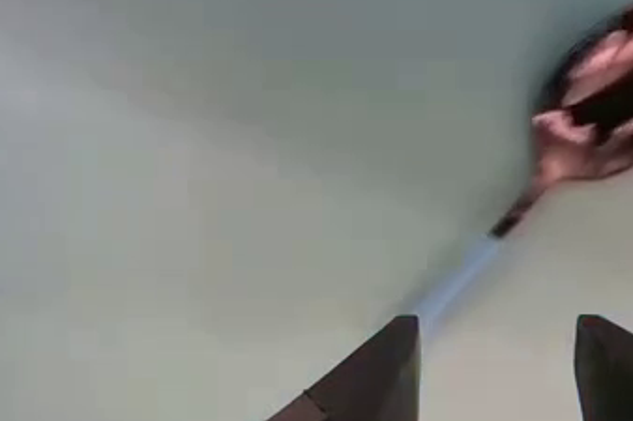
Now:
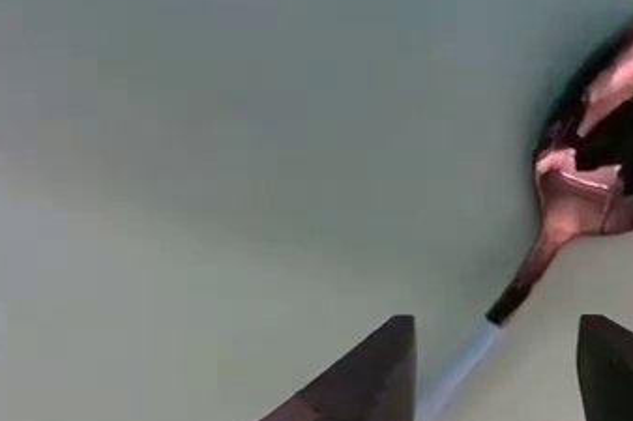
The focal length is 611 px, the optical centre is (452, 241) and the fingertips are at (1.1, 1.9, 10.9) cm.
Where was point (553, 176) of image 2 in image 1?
[545, 130]
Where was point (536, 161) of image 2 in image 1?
[532, 115]
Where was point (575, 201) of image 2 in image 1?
[563, 150]
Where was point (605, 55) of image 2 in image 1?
[588, 42]
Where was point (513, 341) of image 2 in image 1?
[509, 254]
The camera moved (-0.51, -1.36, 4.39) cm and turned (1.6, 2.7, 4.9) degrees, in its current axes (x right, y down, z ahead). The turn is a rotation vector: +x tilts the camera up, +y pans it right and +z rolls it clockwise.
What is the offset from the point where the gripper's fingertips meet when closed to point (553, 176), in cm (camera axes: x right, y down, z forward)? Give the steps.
Same point in image 1: (545, 130)
Lens distortion: small
Without the rotation = (545, 130) rotated by (-1.6, -2.7, -4.9) degrees = (506, 142)
Disparity in x = 506 - 553 = -47 px
Pixels from centre = 506 - 452 = 54 px
Depth = (focal length · move right - pixels from centre · move ahead) / disparity = (611 · (-0.51) - 54 · 4.39) / (-47) = (-311.61 - 237.06) / (-47) = -548.67 / (-47) = 11.7 cm
Right of the camera = (x - centre x) · depth / focal length = (553 - 452) · 11.7 / 611 = 1.9 cm
Down from the camera = (y - centre y) · depth / focal length = (176 - 241) · 11.7 / 611 = -1.2 cm
From the fingertips = (right, down, depth) - fingertips = (1.9, -1.2, 11.7) - (1.1, 1.9, 10.9) = (0.8, -3.1, 0.8) cm
If I closed now, would that point be between the fingertips? no
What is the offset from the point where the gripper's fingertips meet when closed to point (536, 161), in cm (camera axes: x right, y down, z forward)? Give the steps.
Same point in image 1: (532, 115)
Lens distortion: small
Without the rotation = (532, 115) rotated by (-1.6, -2.7, -4.9) degrees = (492, 128)
Disparity in x = 492 - 536 = -44 px
Pixels from centre = 492 - 452 = 40 px
Depth = (focal length · move right - pixels from centre · move ahead) / disparity = (611 · (-0.51) - 40 · 4.39) / (-44) = (-311.61 - 175.6) / (-44) = -487.21 / (-44) = 11.1 cm
Right of the camera = (x - centre x) · depth / focal length = (536 - 452) · 11.1 / 611 = 1.5 cm
Down from the camera = (y - centre y) · depth / focal length = (161 - 241) · 11.1 / 611 = -1.5 cm
From the fingertips = (right, down, depth) - fingertips = (1.5, -1.5, 11.1) - (1.1, 1.9, 10.9) = (0.4, -3.4, 0.2) cm
If I closed now, would that point be between the fingertips? no
